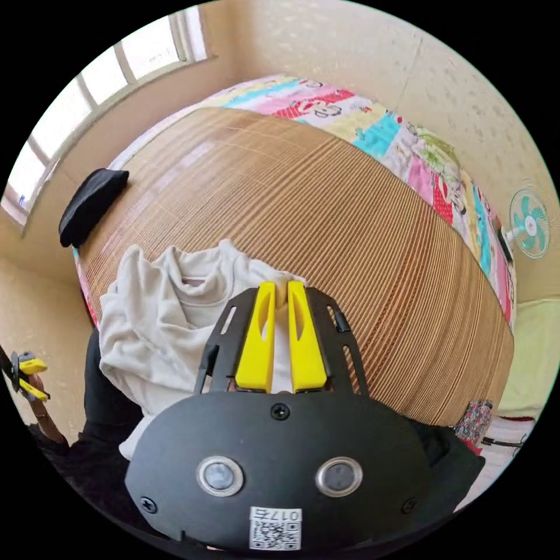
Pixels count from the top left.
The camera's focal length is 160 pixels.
<question>What is the Euclidean distance between the spot at pixel (421, 307) and the spot at pixel (146, 212)?
a. 48.1 inches
b. 14.6 inches
c. 26.5 inches</question>
<answer>c.</answer>
<question>What is the depth value of the spot at pixel (218, 164)?
a. 13.1 inches
b. 22.3 inches
c. 64.6 inches
d. 37.9 inches</question>
<answer>a.</answer>
<question>Camera-to-spot at pixel (332, 158) range?
a. 3.7 inches
b. 13.2 inches
c. 7.0 inches
d. 25.0 inches</question>
<answer>b.</answer>
<question>At what distance from the camera does the spot at pixel (421, 307) appear?
a. 2.6 inches
b. 1.3 inches
c. 10.3 inches
d. 5.2 inches</question>
<answer>c.</answer>
<question>Depth estimate for the spot at pixel (154, 179), please.
a. 6.7 inches
b. 13.1 inches
c. 25.7 inches</question>
<answer>b.</answer>
<question>Between the spot at pixel (259, 246) and the spot at pixel (186, 154), which is at greater depth?
a. the spot at pixel (259, 246)
b. the spot at pixel (186, 154)</question>
<answer>b.</answer>
<question>How far away does the spot at pixel (146, 212) sit from the point where this was shot?
a. 5.4 inches
b. 8.2 inches
c. 12.3 inches</question>
<answer>c.</answer>
<question>distance from the spot at pixel (218, 164) to the spot at pixel (259, 246)?
a. 10.4 inches
b. 18.2 inches</question>
<answer>a.</answer>
